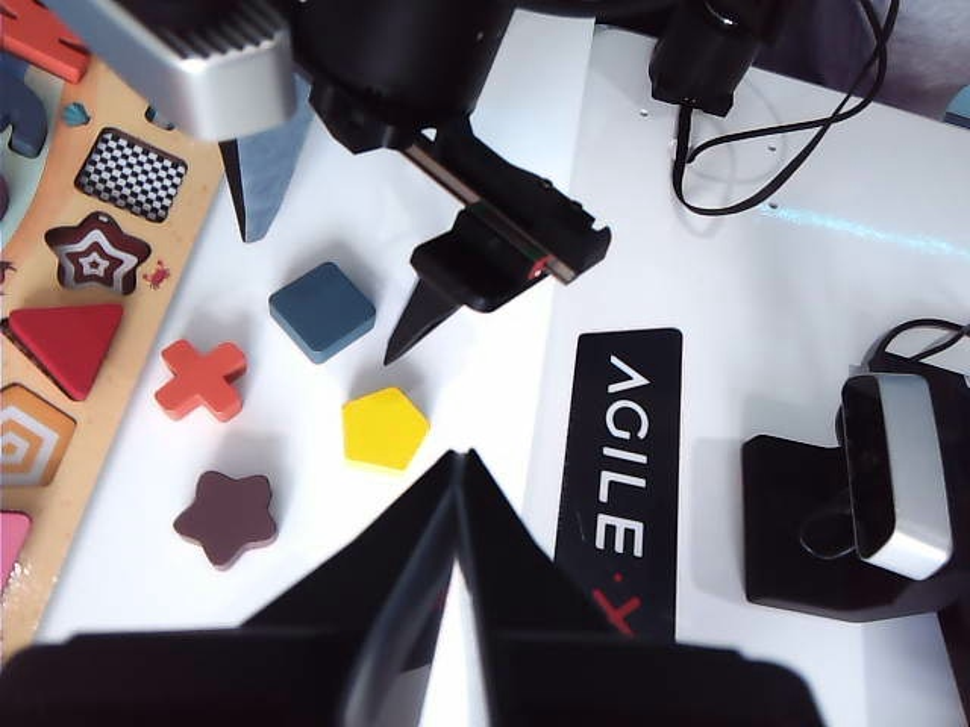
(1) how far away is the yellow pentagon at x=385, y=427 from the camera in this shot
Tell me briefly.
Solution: The camera is separated from the yellow pentagon at x=385, y=427 by 36.3 centimeters.
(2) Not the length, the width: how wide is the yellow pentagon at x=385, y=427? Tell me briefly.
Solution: The yellow pentagon at x=385, y=427 measures 4.3 centimeters across.
